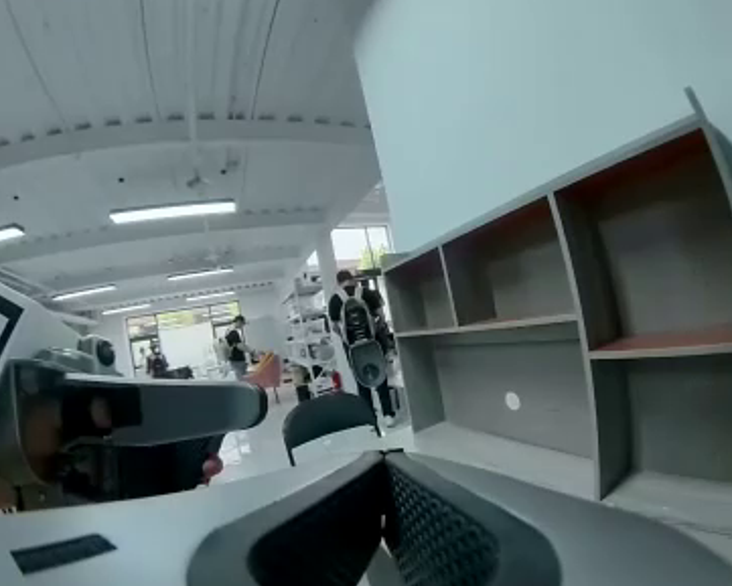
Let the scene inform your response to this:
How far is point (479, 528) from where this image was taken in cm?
5.9

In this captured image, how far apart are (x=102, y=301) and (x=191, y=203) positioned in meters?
3.147

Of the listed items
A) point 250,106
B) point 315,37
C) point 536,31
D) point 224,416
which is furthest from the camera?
point 250,106

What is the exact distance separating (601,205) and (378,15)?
1.208m

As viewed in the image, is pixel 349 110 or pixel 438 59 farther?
pixel 349 110

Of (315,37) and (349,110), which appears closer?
(315,37)

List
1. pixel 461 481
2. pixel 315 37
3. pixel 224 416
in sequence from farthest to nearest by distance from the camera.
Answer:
pixel 315 37 > pixel 224 416 > pixel 461 481

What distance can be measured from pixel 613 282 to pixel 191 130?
2439 millimetres

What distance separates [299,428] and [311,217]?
3.403 metres

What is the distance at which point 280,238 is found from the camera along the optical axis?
4546mm

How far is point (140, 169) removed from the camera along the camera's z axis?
2.409 metres

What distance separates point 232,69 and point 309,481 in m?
2.450

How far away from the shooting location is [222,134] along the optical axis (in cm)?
220.0

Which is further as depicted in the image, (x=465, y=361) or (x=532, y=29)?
(x=465, y=361)

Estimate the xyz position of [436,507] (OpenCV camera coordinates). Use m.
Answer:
(0.020, 0.062, 0.075)

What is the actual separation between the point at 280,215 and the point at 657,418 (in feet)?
14.005

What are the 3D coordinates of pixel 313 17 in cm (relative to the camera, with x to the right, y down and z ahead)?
(-34.2, -165.6, 148.0)

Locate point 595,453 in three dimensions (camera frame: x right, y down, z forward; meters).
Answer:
(0.384, 0.272, 0.402)

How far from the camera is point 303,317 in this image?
4.353 metres

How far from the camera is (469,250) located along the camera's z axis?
0.752 meters

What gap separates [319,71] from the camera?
195.0cm

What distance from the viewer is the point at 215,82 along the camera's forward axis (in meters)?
1.806

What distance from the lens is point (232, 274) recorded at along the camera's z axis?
14.935 ft
